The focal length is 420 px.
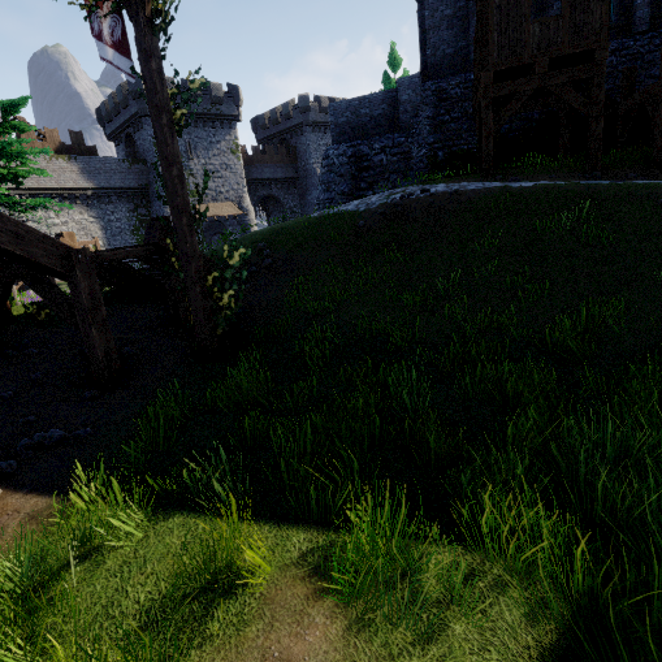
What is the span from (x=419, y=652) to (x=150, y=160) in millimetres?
44917

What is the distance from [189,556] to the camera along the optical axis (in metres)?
3.39

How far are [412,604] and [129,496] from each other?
3.08 metres

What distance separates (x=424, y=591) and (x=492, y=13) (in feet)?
49.9

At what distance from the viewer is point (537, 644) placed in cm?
247

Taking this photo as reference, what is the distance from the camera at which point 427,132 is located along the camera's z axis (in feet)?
62.3

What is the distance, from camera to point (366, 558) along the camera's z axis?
9.65 ft

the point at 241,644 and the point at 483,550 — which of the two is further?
the point at 483,550

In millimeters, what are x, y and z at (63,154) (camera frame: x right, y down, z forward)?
(-22479, -14807, 33869)

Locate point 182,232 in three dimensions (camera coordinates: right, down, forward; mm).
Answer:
(-2856, -1894, 7842)

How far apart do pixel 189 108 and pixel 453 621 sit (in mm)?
8664

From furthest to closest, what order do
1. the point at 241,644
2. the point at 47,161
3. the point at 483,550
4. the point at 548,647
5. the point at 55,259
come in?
the point at 47,161
the point at 55,259
the point at 483,550
the point at 241,644
the point at 548,647

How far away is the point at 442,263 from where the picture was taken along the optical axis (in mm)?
9983

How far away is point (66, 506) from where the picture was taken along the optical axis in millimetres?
3968

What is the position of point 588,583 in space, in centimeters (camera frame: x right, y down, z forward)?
(154, 152, 257)

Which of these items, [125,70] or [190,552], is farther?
[125,70]

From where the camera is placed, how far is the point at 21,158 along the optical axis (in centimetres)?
1166

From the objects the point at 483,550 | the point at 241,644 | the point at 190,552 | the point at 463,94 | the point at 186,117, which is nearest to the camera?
the point at 241,644

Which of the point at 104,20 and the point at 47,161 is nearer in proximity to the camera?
the point at 104,20

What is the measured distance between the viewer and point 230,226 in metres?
45.0

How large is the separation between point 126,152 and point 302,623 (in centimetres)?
4971

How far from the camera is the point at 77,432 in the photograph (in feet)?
19.0

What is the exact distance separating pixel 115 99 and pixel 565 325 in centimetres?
4668
